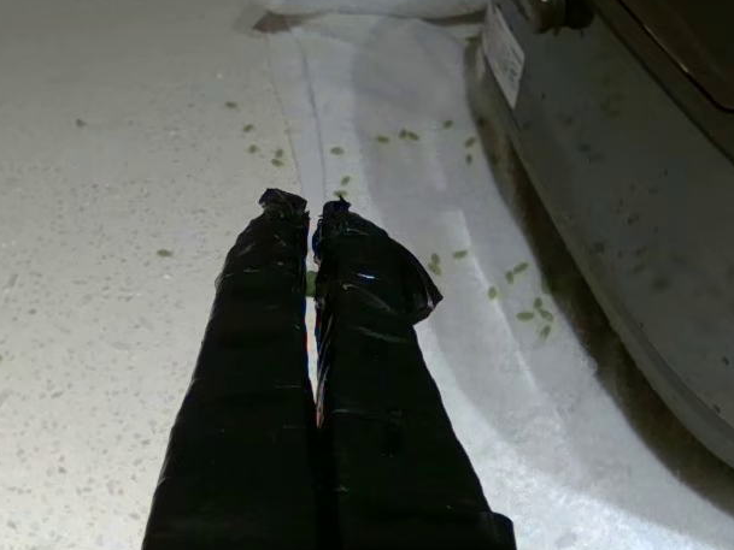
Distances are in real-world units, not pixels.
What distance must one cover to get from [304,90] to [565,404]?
0.238 m

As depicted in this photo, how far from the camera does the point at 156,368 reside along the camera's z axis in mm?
328

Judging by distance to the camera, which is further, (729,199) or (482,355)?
(482,355)

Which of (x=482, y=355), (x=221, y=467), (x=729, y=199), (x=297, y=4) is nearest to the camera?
(x=221, y=467)

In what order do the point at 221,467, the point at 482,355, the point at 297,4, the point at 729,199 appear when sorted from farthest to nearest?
the point at 297,4, the point at 482,355, the point at 729,199, the point at 221,467

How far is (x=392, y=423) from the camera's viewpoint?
0.090 metres

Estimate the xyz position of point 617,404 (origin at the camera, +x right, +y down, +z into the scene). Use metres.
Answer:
(0.102, 0.055, 0.349)

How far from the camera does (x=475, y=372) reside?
35.4cm

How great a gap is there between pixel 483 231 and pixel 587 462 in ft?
0.419

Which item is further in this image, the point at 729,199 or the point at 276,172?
the point at 276,172

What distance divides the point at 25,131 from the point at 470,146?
0.819 ft

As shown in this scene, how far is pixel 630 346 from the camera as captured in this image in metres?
0.330

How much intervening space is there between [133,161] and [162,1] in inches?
6.56

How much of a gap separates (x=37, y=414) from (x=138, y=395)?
42 mm

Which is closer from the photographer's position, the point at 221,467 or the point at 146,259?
the point at 221,467

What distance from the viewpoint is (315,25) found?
20.25 inches

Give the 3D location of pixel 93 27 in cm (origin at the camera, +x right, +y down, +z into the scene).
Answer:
(-18.0, -16.5, 49.7)

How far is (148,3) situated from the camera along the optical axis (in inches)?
20.52

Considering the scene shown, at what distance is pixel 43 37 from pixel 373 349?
46.5 cm

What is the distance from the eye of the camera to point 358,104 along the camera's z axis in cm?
46.6

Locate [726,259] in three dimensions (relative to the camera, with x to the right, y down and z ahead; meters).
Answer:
(0.111, -0.005, 0.270)

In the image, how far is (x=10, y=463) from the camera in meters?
0.291

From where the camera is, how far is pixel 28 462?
0.293 meters
